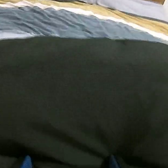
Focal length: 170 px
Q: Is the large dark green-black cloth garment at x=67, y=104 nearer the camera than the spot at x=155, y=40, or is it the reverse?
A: The large dark green-black cloth garment at x=67, y=104 is nearer.
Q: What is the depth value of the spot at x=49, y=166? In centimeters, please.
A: The camera is 10.3cm from the spot at x=49, y=166.
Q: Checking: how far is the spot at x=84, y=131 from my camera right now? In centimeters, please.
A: Somewhere near 10.7cm.
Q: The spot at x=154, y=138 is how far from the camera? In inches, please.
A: It's 4.1in away.
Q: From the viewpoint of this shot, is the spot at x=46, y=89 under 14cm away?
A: yes
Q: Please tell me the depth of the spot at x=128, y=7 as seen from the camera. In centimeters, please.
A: 104.8cm, roughly.
